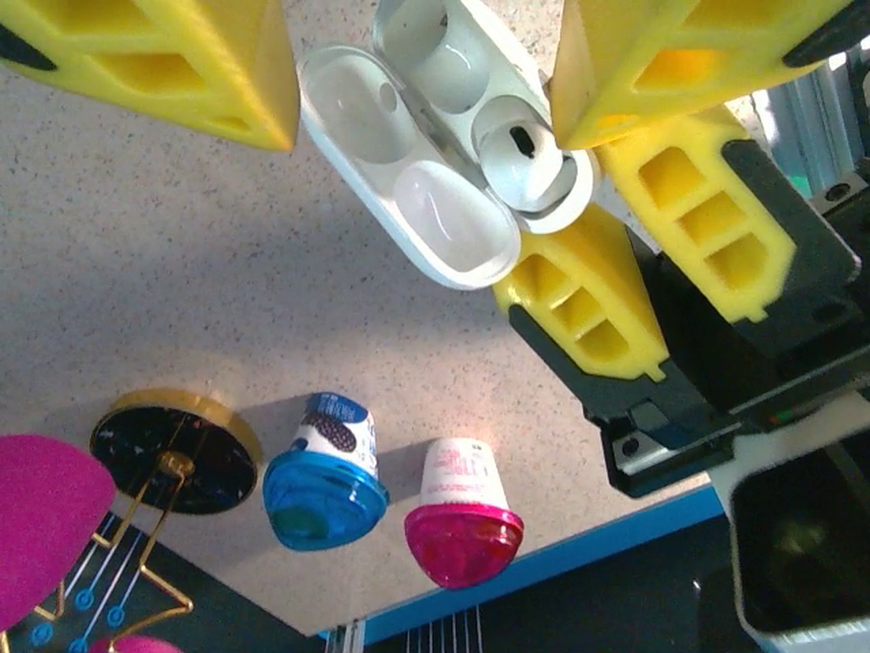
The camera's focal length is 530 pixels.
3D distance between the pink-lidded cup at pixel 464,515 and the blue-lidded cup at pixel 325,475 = 118 millimetres
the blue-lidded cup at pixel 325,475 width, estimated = 93 millimetres
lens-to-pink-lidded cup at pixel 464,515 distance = 430 millimetres
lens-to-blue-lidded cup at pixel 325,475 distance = 398 millimetres
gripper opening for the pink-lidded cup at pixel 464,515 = 94 millimetres
